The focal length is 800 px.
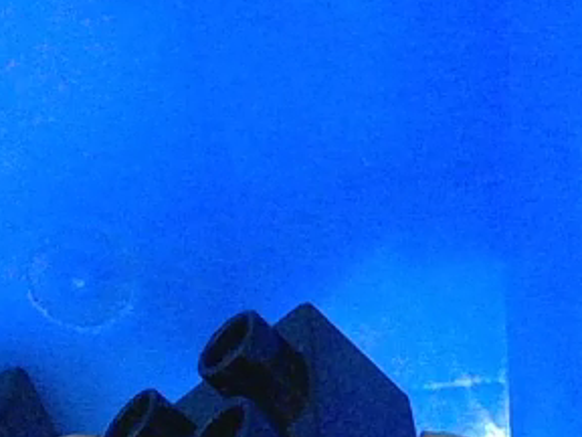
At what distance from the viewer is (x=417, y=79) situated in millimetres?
109

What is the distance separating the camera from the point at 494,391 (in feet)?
0.412

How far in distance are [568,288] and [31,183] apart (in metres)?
0.081

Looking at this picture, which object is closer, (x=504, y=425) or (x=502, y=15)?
(x=502, y=15)

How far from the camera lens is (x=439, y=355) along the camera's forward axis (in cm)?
12.2

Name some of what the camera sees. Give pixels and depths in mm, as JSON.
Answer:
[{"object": "black brick", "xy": [314, 403], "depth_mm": 82}]

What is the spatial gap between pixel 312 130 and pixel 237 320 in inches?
1.27

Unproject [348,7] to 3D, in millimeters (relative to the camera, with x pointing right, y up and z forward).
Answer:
(8, 28, 105)

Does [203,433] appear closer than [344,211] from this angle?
Yes

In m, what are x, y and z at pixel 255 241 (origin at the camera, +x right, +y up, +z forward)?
(-0.005, -0.003, 0.114)

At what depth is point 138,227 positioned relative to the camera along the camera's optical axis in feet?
0.366

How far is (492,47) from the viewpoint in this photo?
0.109 m

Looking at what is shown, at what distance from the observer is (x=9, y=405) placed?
0.107 meters

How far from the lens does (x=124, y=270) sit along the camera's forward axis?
113 millimetres

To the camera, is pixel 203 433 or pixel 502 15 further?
pixel 502 15

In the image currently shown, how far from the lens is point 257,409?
77 mm

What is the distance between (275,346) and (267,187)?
31 mm
